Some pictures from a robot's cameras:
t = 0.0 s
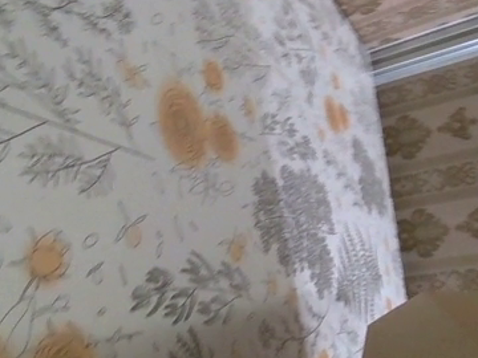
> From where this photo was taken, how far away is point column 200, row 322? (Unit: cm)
Around 25.0 centimetres
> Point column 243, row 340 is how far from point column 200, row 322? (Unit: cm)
Around 4.4 centimetres
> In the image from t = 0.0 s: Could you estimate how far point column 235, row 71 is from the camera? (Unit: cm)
Around 34.6 centimetres
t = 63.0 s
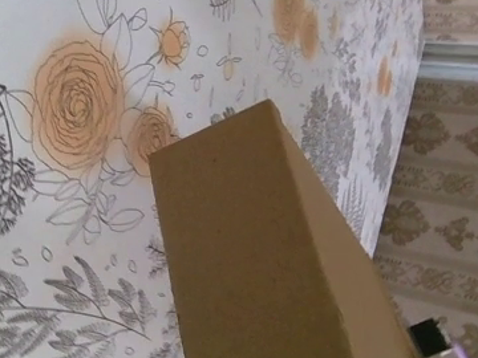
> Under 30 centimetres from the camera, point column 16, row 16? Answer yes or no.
Yes
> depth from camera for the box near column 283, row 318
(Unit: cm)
Around 11.9 centimetres
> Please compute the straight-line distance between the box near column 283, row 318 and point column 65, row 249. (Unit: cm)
Around 7.9 centimetres
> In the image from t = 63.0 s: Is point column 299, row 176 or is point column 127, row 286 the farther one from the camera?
Point column 127, row 286
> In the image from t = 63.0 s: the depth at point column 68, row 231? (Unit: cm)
Around 16.2 centimetres
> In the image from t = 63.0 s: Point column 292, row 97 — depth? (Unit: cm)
Around 32.4 centimetres
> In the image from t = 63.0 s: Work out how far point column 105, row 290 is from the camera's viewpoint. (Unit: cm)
Around 18.4 centimetres
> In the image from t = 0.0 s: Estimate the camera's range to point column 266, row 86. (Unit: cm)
Around 38.8 centimetres
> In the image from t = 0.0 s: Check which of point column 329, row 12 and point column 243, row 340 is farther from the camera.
Point column 329, row 12
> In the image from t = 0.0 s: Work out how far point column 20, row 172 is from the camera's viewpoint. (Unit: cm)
Around 17.3 centimetres
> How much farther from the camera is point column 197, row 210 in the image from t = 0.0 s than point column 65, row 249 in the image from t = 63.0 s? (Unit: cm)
10.7 centimetres
